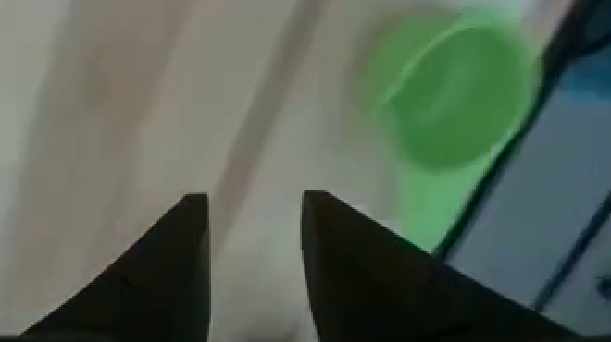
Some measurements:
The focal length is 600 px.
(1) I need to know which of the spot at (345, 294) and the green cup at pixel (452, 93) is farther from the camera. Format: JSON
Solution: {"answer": "green cup at pixel (452, 93)"}
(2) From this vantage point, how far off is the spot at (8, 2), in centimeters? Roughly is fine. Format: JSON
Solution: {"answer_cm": 20}
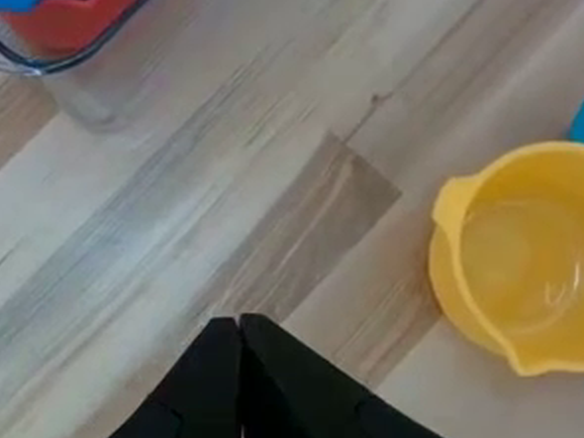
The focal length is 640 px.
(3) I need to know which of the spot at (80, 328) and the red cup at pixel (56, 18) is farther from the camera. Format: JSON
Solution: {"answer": "spot at (80, 328)"}
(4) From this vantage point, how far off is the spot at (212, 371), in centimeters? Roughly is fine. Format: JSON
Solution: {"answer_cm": 8}
